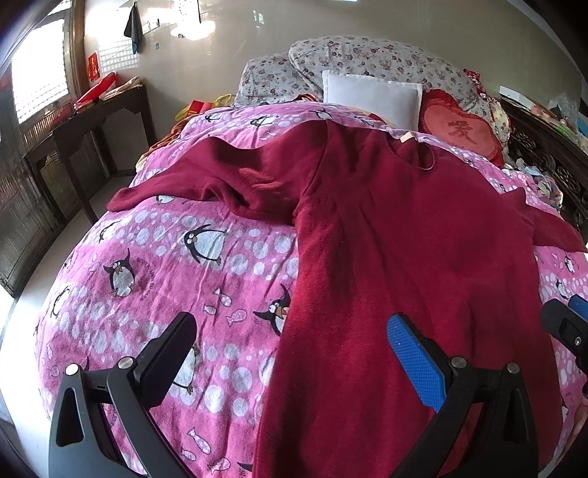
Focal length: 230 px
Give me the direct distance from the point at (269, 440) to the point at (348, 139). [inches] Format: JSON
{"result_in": 15}
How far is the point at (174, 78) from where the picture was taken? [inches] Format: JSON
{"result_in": 42}
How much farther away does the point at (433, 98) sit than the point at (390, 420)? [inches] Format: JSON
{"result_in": 21}
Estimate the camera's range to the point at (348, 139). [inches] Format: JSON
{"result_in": 12}
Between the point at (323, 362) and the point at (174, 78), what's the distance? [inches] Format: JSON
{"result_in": 69}
